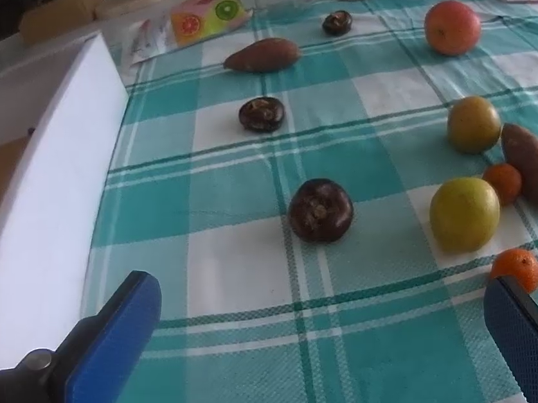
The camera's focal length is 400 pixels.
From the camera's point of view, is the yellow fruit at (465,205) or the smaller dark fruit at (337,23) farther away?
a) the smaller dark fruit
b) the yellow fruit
a
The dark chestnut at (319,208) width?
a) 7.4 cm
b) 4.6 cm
b
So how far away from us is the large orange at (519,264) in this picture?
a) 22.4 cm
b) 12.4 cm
a
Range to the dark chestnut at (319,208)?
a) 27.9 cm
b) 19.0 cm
a
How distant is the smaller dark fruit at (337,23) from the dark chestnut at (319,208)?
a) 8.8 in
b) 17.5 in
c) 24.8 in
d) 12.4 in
d
